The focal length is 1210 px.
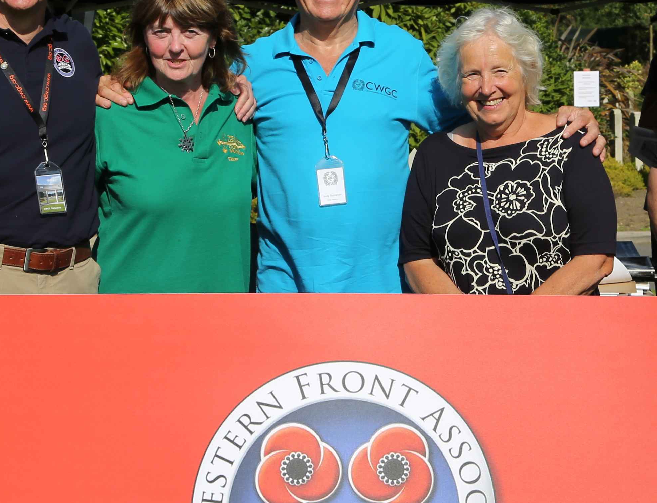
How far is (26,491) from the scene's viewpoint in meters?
2.86

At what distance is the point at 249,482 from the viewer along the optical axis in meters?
2.81

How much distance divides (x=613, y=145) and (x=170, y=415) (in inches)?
628

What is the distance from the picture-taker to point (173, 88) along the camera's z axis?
11.2 feet

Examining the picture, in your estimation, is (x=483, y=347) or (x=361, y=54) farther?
(x=361, y=54)

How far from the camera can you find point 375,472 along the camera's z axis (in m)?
2.79

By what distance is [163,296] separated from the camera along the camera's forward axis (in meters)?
2.85

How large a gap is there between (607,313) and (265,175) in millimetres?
1197

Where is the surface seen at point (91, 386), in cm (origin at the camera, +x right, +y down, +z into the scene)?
(-55, 32, 286)

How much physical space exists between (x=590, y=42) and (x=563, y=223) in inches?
927

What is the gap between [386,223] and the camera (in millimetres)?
3518

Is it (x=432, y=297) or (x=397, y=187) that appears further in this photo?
(x=397, y=187)

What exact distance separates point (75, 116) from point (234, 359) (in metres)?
0.89

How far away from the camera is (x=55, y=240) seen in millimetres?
3282

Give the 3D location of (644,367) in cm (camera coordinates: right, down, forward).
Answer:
(73, 27, 276)

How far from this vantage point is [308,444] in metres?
2.81

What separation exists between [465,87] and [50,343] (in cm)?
127

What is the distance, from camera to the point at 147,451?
9.31 feet

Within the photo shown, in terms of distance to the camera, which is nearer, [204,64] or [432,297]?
[432,297]

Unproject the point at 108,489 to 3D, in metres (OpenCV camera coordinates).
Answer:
(-0.51, 0.55, 2.84)

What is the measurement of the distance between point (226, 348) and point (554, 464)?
0.81m
